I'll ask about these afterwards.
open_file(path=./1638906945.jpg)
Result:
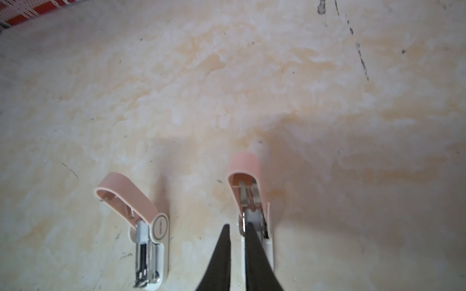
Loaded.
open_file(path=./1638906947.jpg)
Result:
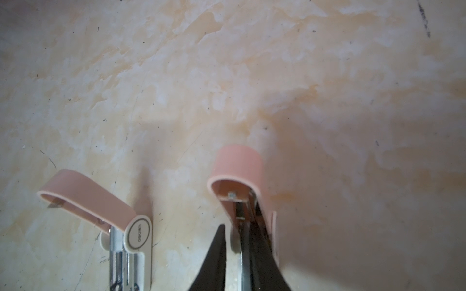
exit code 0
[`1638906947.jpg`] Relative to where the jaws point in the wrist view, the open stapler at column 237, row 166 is 5.2 cm up.
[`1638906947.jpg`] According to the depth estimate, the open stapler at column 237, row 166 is 6.2 cm from the camera.
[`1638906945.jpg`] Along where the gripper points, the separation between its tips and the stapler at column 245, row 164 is 2.4 cm.
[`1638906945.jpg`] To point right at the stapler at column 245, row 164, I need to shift 0.7 cm to the right and 3.0 cm up.
